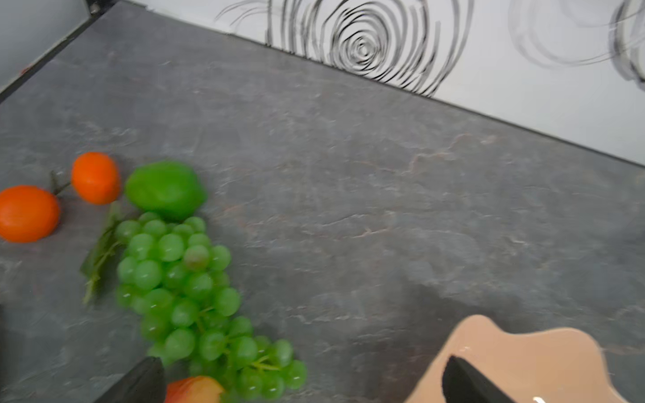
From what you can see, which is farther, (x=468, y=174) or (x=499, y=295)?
(x=468, y=174)

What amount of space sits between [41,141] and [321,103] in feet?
1.07

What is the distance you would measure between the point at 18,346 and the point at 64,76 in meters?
0.28

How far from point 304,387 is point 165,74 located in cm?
37.9

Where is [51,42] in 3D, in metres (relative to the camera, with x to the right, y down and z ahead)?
(-0.377, -0.207, 0.392)

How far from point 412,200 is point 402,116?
148mm

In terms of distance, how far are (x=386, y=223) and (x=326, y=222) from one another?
71mm

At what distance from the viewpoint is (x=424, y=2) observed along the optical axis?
45.0 centimetres

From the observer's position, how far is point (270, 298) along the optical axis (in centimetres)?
26.6

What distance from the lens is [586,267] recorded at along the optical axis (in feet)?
1.28

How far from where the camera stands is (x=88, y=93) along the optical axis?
33.2 cm

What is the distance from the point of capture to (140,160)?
304 mm

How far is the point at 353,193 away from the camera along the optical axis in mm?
357

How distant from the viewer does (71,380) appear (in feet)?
0.65

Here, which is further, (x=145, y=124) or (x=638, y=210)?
(x=638, y=210)

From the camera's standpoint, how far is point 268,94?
0.41 meters

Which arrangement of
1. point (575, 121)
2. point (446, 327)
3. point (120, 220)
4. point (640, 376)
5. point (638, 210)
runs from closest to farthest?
point (120, 220)
point (446, 327)
point (640, 376)
point (638, 210)
point (575, 121)

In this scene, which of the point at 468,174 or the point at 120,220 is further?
the point at 468,174

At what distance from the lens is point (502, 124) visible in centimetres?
52.0

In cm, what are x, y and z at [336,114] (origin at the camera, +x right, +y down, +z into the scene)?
(1.9, -11.6, 42.6)

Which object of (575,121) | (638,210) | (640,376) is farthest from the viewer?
(575,121)

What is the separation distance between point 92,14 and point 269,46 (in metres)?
0.29

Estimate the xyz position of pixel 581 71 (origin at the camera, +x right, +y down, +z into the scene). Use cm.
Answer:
(40.4, -19.1, 49.3)
